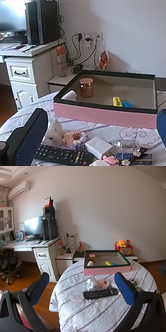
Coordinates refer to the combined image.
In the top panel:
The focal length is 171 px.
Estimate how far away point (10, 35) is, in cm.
174.4
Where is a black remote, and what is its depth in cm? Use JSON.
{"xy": [63, 155], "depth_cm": 30.6}
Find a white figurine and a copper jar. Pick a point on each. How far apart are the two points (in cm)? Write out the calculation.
White figurine: pixel (55, 132), depth ≈ 34.1 cm
Copper jar: pixel (87, 87), depth ≈ 54.3 cm
Gap in the image plane ≈ 9.5 cm
Depth gap = 54.3 - 34.1 = 20.2 cm
Straight-line distance = √(gap in the image plane² + depth gap²) = √(9.5² + 20.2²) = 22.3 cm
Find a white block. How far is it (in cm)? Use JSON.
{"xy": [98, 146], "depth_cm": 32.4}
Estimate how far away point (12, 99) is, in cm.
186.6
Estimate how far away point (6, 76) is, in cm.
201.9
